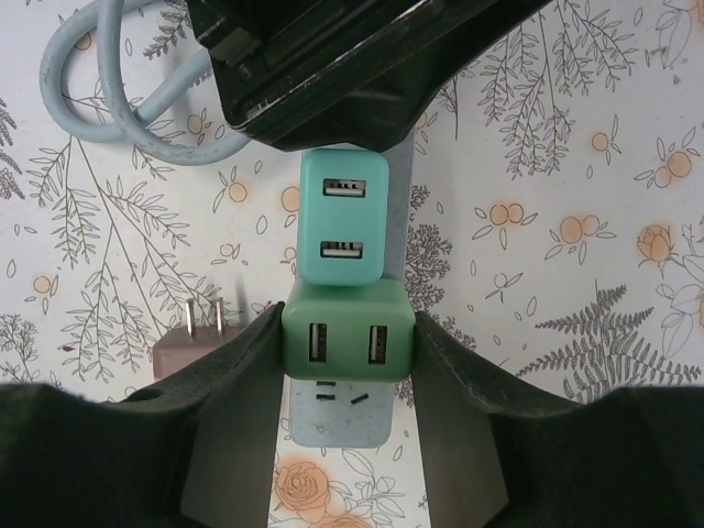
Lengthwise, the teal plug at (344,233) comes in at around 3.9 centimeters.
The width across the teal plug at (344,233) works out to 2.5 centimeters.
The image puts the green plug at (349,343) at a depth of 12.5 centimeters.
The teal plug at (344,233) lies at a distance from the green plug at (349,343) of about 3.2 centimeters.
